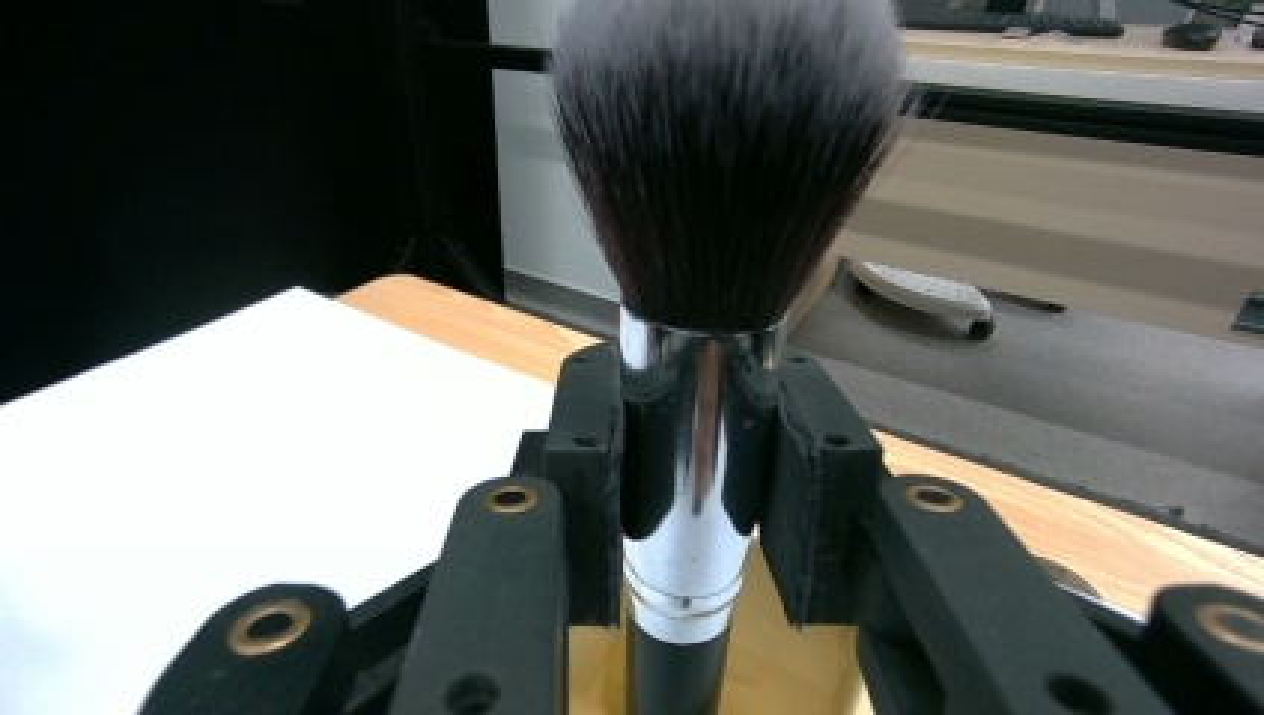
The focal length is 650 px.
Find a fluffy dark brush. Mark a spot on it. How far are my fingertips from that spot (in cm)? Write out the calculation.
Where the fingertips would meet: at (682, 394), depth ≈ 11.2 cm
Fluffy dark brush: at (731, 96), depth ≈ 6.4 cm
Ahead = object depth - fingertip depth = 6.4 - 11.2 = -4.8 cm
Right of the fingertips ≈ 0.1 cm
Down from the fingertips ≈ -3.2 cm
Distance = √(ahead² + right² + down²) = √((-4.8)² + 0.1² + (-3.2)²) = 5.8 cm
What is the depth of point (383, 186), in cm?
150.5
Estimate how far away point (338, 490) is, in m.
0.330
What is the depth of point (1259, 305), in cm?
100.9
